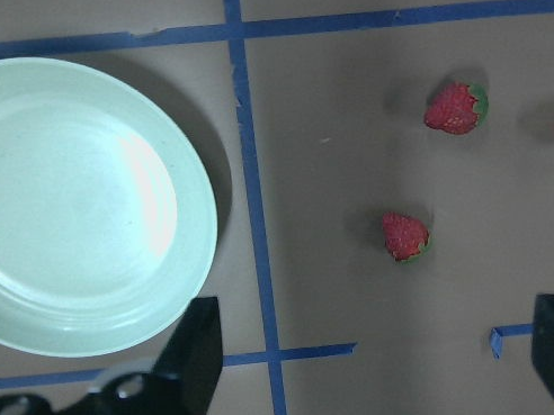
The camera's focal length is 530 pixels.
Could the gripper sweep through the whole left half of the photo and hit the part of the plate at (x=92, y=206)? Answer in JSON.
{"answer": "yes"}
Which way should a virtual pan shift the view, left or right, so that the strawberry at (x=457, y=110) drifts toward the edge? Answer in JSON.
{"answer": "left"}
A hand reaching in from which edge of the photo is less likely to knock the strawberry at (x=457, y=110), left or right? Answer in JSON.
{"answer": "left"}
